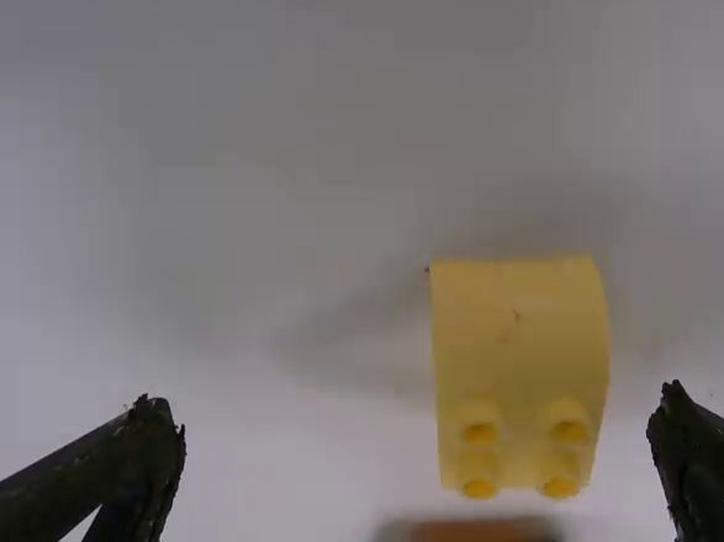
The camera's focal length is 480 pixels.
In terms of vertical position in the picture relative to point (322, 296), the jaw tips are further down.
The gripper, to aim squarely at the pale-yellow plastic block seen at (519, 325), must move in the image up.
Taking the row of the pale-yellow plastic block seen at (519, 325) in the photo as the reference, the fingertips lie below it.
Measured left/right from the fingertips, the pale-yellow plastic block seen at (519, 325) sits 0.02 metres to the right.
